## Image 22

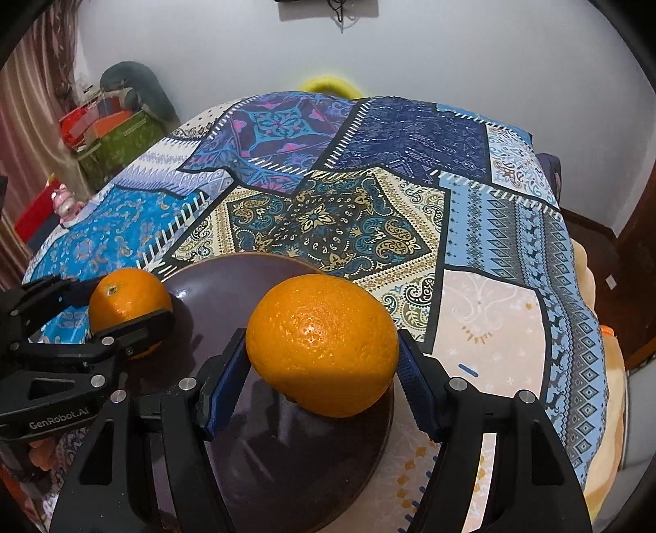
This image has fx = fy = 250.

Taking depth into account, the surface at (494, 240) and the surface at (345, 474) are 9.0 inches apart.
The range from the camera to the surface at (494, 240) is 7.9 inches.
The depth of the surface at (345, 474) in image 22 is 3.6 inches.
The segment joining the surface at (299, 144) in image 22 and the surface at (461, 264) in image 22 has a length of 10.2 inches.
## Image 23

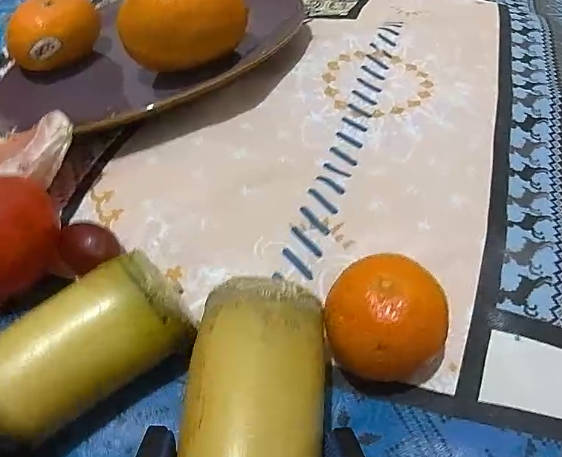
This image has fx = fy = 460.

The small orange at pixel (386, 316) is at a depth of 4.6 inches.
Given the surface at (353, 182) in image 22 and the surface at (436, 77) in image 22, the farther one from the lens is the surface at (436, 77) in image 22.
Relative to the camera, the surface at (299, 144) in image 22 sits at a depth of 12.5 inches.
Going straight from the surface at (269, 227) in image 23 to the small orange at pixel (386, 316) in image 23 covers 2.5 inches.
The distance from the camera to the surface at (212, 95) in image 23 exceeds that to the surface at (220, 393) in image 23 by 4.5 inches.
